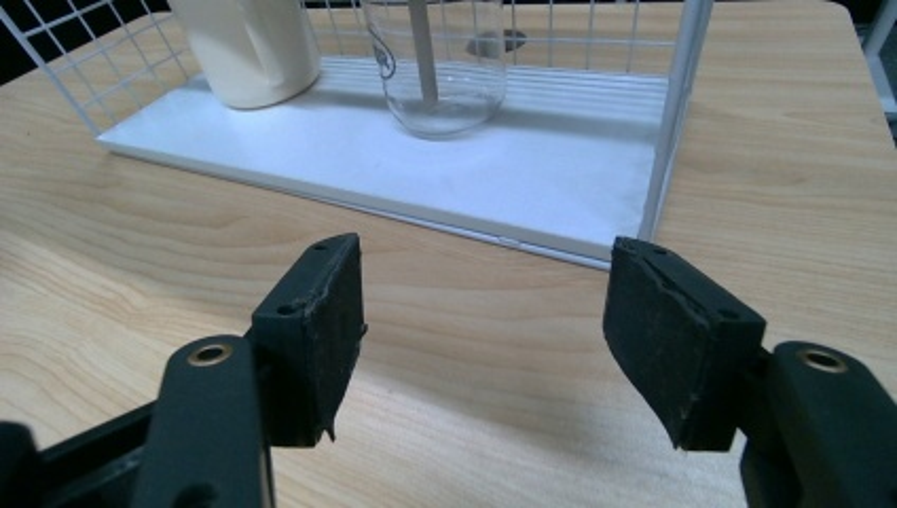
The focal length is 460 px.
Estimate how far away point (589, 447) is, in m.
0.154
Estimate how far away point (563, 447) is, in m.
0.156
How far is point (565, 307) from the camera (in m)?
0.194
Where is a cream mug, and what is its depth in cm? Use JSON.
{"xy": [250, 37], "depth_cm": 29.4}
